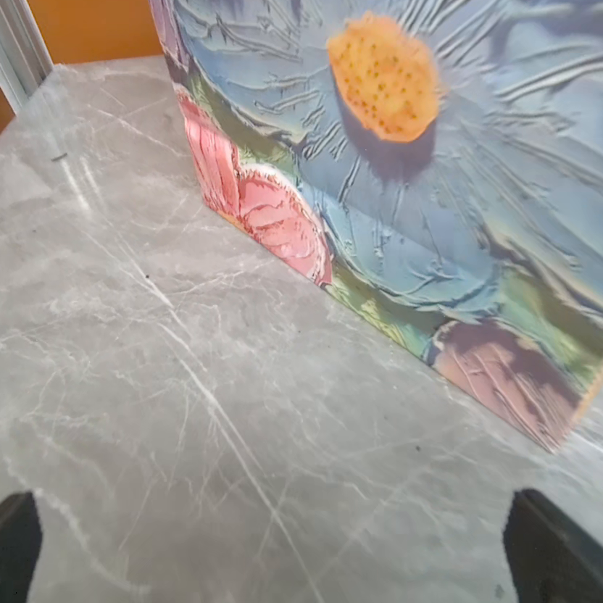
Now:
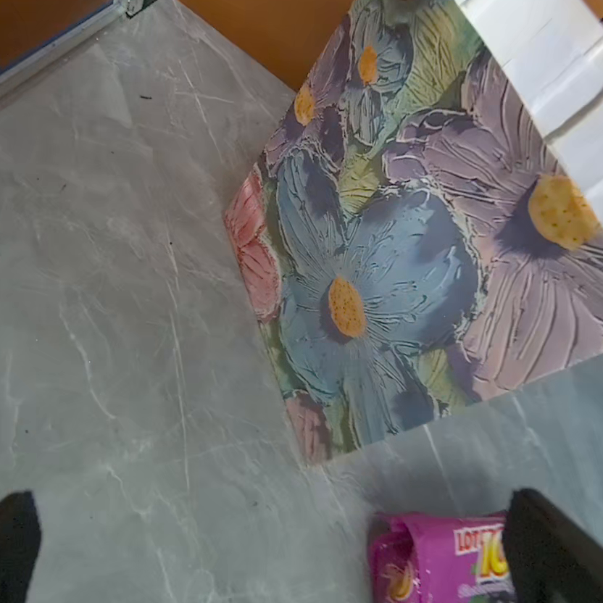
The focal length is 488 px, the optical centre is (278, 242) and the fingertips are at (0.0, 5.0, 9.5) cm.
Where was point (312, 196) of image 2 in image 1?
out of view
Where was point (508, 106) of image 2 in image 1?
out of view
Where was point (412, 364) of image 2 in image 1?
out of view
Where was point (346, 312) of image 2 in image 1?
[387, 89]
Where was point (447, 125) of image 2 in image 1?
out of view
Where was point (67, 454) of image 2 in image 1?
out of view
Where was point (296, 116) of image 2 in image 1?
out of view
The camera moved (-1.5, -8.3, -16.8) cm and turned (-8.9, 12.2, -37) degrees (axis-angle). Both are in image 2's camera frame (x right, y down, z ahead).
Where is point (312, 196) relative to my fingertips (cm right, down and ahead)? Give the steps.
Match in image 1: out of view, so can't triangulate
Estimated depth ≈ 31.8 cm
Right of the camera ≈ 2.2 cm
Down from the camera ≈ -2.8 cm
From the fingertips = (right, down, depth) - fingertips = (2.2, -2.8, 31.8) - (0.0, 5.0, 9.5) = (2.2, -7.8, 22.3) cm
Is that point where the fingertips would close? no
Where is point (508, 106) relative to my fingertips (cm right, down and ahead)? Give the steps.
Match in image 1: out of view, so can't triangulate
Estimated depth ≈ 19.6 cm
Right of the camera ≈ 9.3 cm
Down from the camera ≈ -5.1 cm
From the fingertips = (right, down, depth) - fingertips = (9.3, -5.1, 19.6) - (0.0, 5.0, 9.5) = (9.3, -10.1, 10.1) cm
Is that point where the fingertips would close? no
